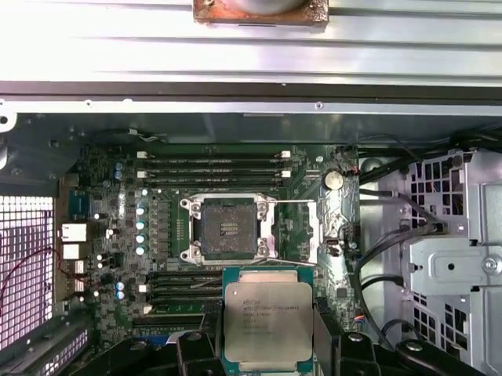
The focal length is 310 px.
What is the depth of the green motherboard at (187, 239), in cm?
33.0
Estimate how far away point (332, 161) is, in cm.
34.2
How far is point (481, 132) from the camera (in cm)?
26.6
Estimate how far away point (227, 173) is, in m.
0.334
